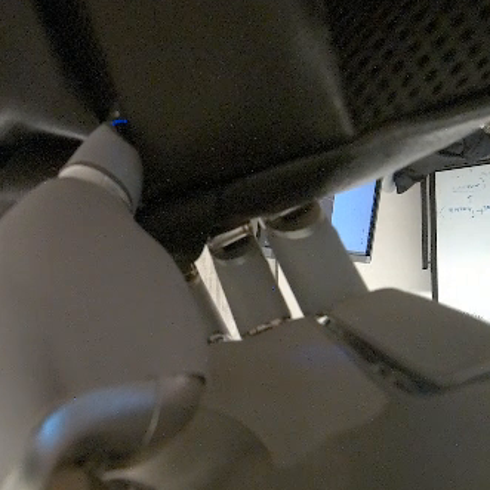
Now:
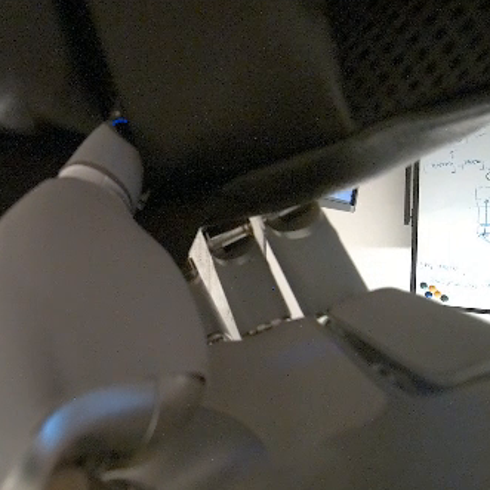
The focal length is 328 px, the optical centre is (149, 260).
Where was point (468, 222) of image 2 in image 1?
out of view
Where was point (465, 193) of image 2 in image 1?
[486, 239]
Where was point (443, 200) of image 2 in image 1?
[463, 246]
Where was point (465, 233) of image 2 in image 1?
[489, 280]
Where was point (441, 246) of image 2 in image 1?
[464, 293]
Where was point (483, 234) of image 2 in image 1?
out of view
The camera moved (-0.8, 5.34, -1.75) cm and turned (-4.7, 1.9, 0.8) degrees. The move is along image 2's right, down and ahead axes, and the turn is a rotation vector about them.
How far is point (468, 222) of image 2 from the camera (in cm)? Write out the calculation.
In image 1: out of view, so can't triangulate
Depth by eye ≈ 142.4 cm
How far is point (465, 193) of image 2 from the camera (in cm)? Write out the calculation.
In image 1: (486, 239)
Lens distortion: small, but non-square pixels can throw off triangulation
Depth by eye ≈ 142.4 cm
